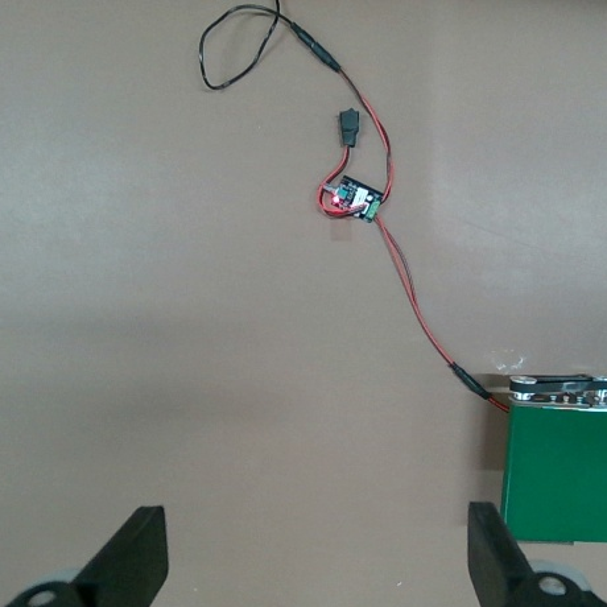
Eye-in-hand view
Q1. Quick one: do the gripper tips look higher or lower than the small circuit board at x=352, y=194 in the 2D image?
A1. Lower.

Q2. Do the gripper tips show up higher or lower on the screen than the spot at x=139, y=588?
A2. Higher.

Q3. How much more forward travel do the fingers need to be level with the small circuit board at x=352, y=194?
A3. ~41.1 centimeters.

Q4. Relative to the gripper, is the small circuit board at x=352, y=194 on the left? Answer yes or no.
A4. No.

